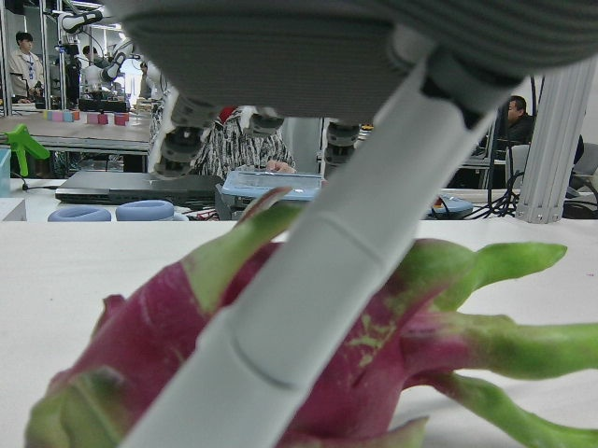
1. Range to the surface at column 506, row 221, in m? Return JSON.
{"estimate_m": 0.674}
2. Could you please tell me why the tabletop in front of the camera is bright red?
It's actually white, not red.
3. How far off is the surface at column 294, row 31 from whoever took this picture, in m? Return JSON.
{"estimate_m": 0.081}
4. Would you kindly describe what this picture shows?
A pink and green dragon fruit lies on a white table behind a pale gripper finger, with people and robotic equipment in the background.
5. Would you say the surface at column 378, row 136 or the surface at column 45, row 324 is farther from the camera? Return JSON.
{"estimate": "surface at column 45, row 324"}
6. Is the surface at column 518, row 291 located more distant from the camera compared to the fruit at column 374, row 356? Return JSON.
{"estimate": true}
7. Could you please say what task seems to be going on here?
A robot hand or gripper seems to be reaching for a dragon fruit on a table.
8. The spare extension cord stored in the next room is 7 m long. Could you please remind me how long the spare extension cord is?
7 m long.
